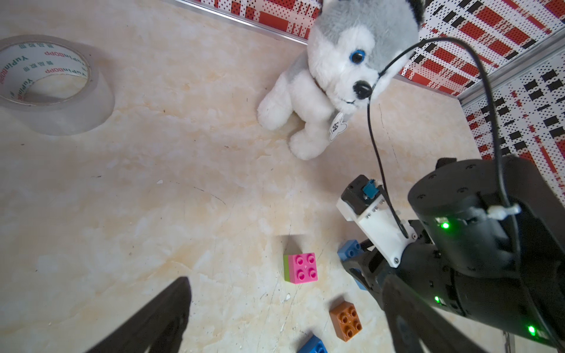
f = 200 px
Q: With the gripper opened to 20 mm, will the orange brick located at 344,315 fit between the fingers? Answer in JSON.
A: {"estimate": false}
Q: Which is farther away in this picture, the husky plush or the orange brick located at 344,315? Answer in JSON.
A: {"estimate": "orange brick"}
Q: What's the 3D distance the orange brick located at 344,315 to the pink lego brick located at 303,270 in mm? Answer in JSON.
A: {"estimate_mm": 86}
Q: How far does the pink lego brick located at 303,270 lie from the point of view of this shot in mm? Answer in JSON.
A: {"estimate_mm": 249}
